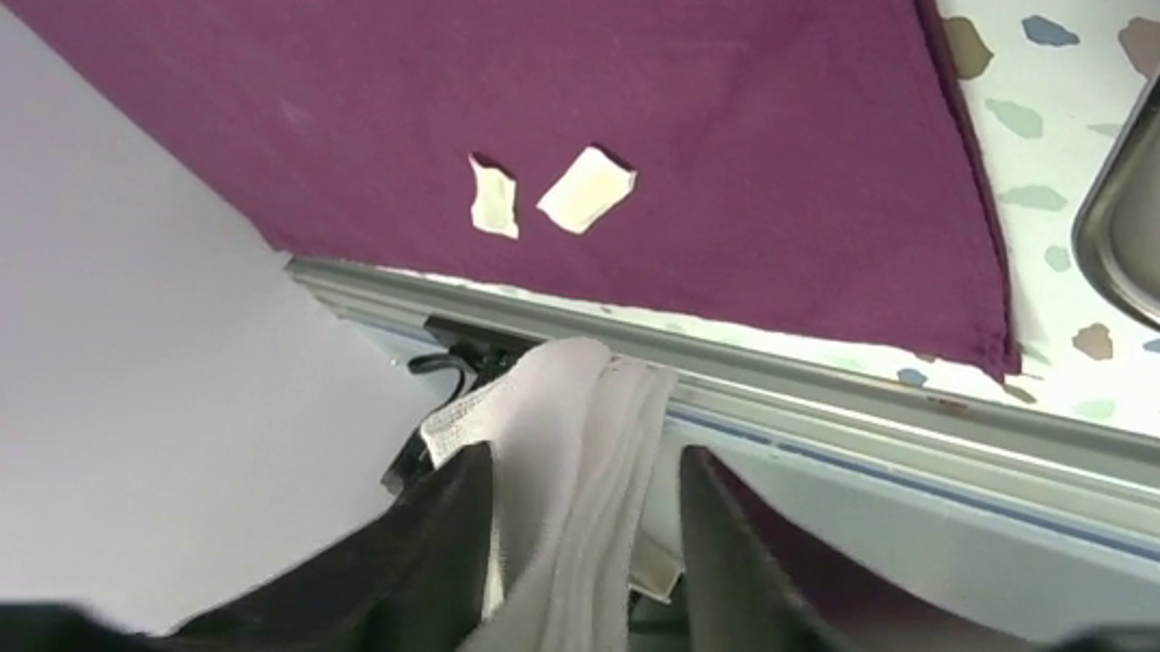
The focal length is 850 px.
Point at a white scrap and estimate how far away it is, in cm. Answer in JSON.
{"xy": [592, 184], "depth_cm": 33.5}
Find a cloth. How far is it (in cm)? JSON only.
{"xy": [569, 422], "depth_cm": 13.7}
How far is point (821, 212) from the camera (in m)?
0.27
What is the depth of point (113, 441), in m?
0.68
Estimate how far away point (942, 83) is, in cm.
20.4
